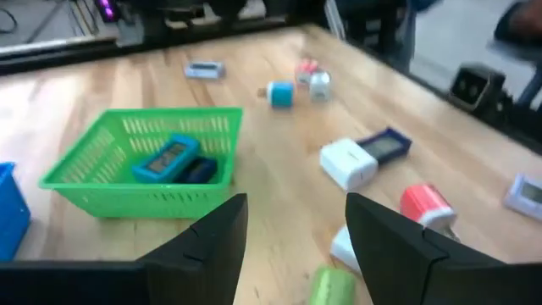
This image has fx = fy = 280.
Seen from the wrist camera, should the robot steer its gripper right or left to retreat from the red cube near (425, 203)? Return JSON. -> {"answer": "left"}
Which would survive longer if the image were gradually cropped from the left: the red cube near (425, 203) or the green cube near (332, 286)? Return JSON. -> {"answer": "the red cube"}
